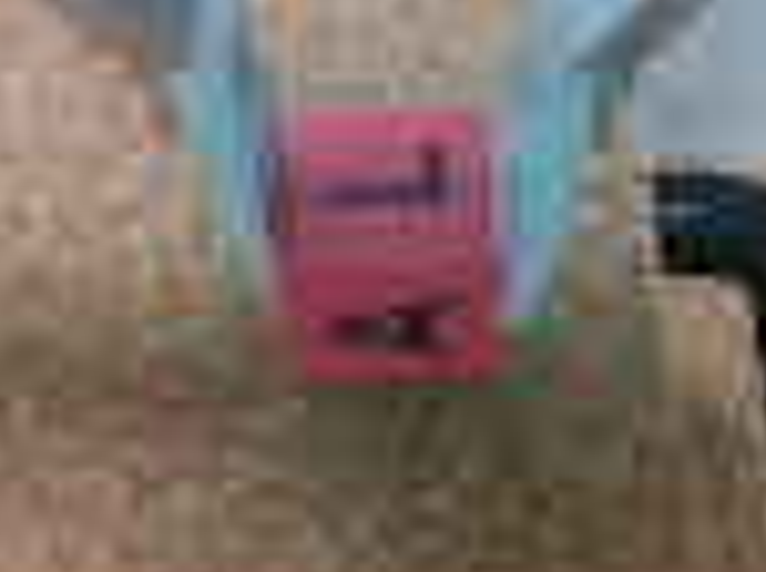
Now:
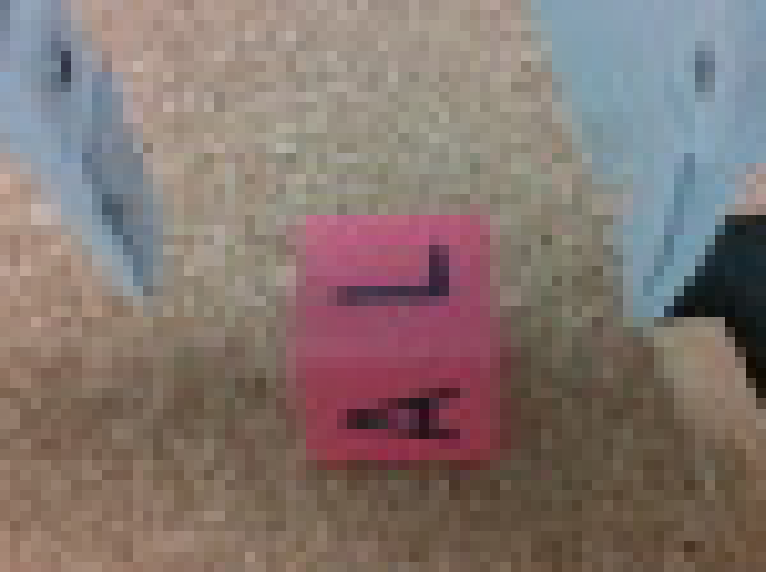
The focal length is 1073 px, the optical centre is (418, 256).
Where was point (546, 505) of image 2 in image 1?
[510, 380]
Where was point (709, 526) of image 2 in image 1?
[661, 429]
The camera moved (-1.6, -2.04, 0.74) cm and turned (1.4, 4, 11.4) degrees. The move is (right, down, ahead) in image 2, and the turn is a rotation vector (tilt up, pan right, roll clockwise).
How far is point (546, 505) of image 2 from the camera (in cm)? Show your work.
Match in image 1: (510, 380)
Lens distortion: small
Without the rotation = (510, 380) rotated by (-1.4, -4, -11.4) degrees = (461, 393)
Disparity in y = 393 − 505 = -112 px
Pixels from centre = 393 − 256 = 137 px
Depth = (focal length × move down − pixels from centre × move ahead) ÷ disparity = (1073 × (-2.04) − 137 × 0.74) ÷ (-112) = (-2188.92 − 101.38) ÷ (-112) = -2290.3 ÷ (-112) = 20.4 cm
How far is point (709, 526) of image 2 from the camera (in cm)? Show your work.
Match in image 1: (661, 429)
Lens distortion: small
Without the rotation = (661, 429) rotated by (-1.4, -4, -11.4) degrees = (616, 410)
Disparity in y = 410 − 526 = -116 px
Pixels from centre = 410 − 256 = 154 px
Depth = (focal length × move down − pixels from centre × move ahead) ÷ disparity = (1073 × (-2.04) − 154 × 0.74) ÷ (-116) = (-2188.92 − 113.96) ÷ (-116) = -2302.88 ÷ (-116) = 19.9 cm
